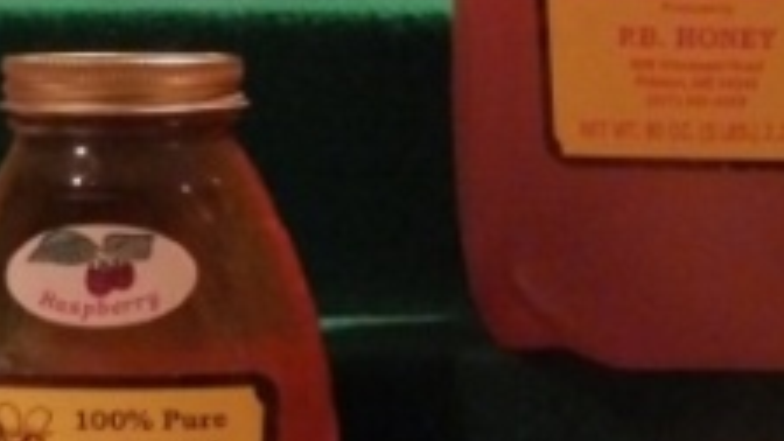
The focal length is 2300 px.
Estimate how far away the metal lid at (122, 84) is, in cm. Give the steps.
Endpoints: (0, 87), (243, 79)
Actual size: about 5.0 cm
Apparent size = sqrt((243 - 0)^2 + (87 - 79)^2) = 243 px
Distance from the camera = focal length * actual size / apparent size = 2300 * 5.0 / 243 = 47.3 cm
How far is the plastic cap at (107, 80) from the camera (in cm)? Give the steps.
Endpoints: (0, 86), (244, 80)
Actual size: about 5.0 cm
Apparent size = sqrt((244 - 0)^2 + (86 - 80)^2) = 244 px
Distance from the camera = focal length * actual size / apparent size = 2300 * 5.0 / 244 = 47.1 cm
